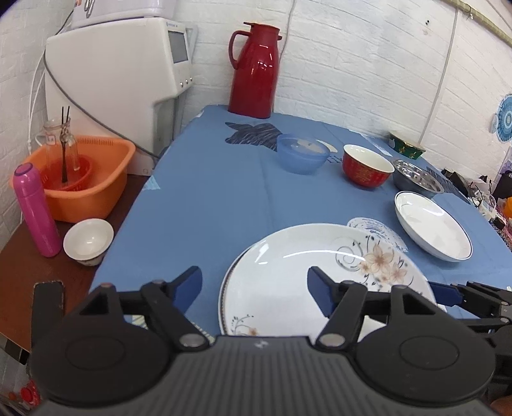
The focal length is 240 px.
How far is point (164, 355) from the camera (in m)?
0.050
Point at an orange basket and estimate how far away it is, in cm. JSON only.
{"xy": [109, 155], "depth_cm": 55.7}
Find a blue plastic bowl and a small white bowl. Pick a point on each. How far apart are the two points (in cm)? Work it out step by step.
Blue plastic bowl: at (303, 156), depth: about 38.8 cm
Small white bowl: at (88, 240), depth: about 38.2 cm
Gap in the image plane: about 44.4 cm
Depth gap = 38.8 - 38.2 = 0.6 cm
Straight-line distance = sqrt(gap in the image plane^2 + depth gap^2) = sqrt(44.4^2 + 0.6^2) = 44.4 cm
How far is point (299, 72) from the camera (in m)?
0.705
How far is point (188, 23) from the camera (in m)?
0.558
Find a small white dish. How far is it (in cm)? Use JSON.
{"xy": [432, 228], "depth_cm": 36.0}
